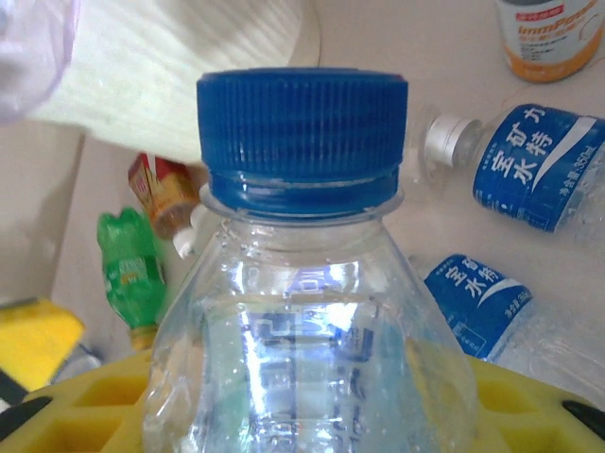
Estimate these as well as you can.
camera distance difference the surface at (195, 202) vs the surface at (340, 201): 31.5 cm.
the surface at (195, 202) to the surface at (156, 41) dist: 18.2 cm.
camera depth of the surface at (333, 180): 7.0 cm.
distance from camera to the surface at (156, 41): 23.1 cm.
